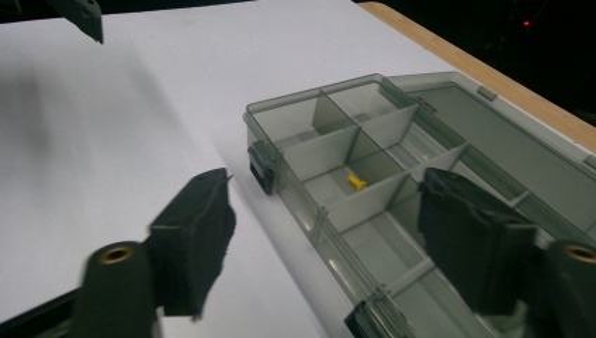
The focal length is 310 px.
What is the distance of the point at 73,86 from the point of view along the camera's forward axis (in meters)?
0.271

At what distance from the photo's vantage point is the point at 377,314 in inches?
5.41

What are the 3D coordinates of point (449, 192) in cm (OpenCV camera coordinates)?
(4.1, 0.6, 8.2)

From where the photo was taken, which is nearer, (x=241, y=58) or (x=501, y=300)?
(x=501, y=300)

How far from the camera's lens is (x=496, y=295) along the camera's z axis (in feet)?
0.220

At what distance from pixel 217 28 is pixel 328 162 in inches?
9.95

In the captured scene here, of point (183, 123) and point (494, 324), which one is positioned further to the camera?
point (183, 123)

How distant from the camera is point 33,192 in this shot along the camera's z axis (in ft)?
0.648

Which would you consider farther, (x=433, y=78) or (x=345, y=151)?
(x=433, y=78)

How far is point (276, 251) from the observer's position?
0.191 metres

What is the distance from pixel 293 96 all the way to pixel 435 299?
16.5 cm

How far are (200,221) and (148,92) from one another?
0.832ft

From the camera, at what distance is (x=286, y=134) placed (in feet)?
0.835

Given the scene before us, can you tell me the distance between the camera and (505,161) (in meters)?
0.275

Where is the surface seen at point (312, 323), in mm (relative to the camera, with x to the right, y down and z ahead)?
(8, 84, 166)

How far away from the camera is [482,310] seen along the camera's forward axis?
68 mm

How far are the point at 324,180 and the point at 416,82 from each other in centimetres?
17.2
